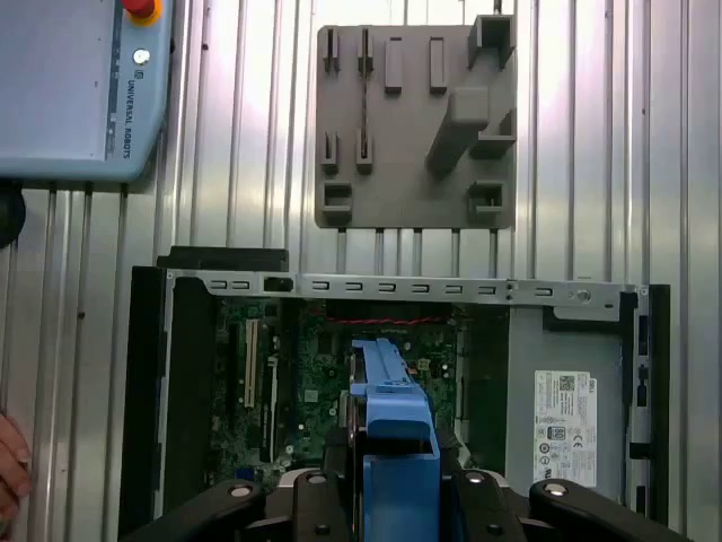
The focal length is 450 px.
- Say the depth of point (380, 438).
Options: 7 cm | 13 cm | 4 cm
- 13 cm
- Say the depth of point (623, 120).
Options: 47 cm | 25 cm
- 47 cm
- Say the depth of point (155, 93).
Options: 76 cm | 131 cm | 45 cm
- 45 cm
- Say the depth of point (551, 171).
Options: 18 cm | 29 cm | 75 cm | 47 cm
- 47 cm
- Say the depth of point (20, 350).
Options: 182 cm | 355 cm | 94 cm | 48 cm
- 48 cm
- Say the depth of point (290, 178).
Options: 32 cm | 48 cm
- 48 cm
- Depth estimate for point (446, 245), please.
Options: 86 cm | 25 cm | 47 cm | 14 cm
- 47 cm
- how far is it point (20, 350) to point (155, 93)
Options: 76 cm | 31 cm | 49 cm | 20 cm
- 31 cm
